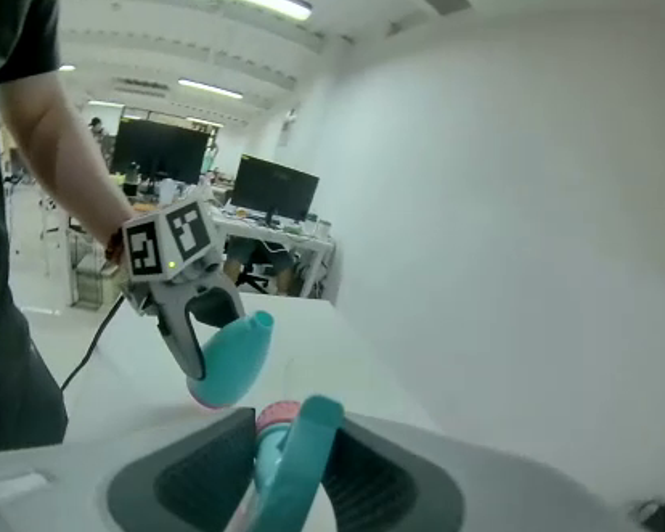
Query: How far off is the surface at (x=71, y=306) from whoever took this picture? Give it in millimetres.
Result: ~1154 millimetres
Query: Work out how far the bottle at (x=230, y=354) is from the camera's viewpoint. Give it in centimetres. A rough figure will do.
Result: ~23 centimetres
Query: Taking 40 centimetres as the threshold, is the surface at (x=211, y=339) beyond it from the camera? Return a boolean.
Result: false
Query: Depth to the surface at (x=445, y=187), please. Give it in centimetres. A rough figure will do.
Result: ~126 centimetres
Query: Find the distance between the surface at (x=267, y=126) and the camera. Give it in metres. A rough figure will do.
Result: ~4.45 metres
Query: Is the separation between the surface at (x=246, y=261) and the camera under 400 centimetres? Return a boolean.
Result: true
